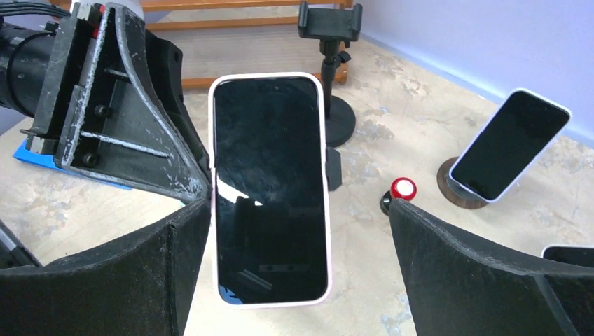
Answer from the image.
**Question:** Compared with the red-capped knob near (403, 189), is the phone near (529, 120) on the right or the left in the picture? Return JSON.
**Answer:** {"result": "right"}

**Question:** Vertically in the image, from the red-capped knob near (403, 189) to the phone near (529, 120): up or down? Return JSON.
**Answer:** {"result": "up"}

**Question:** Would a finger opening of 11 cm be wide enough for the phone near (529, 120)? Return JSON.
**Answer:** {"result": true}

